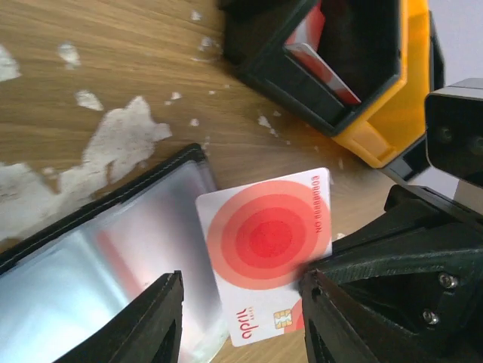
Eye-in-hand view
depth reading for the card located at (266, 227) (mm) ... 122
side offset from the fingertips to the card located at (266, 227) (mm; positive means right) ... 10
wrist-cam vertical offset from the gripper axis to the card located at (266, 227) (mm; positive means down) ... -4
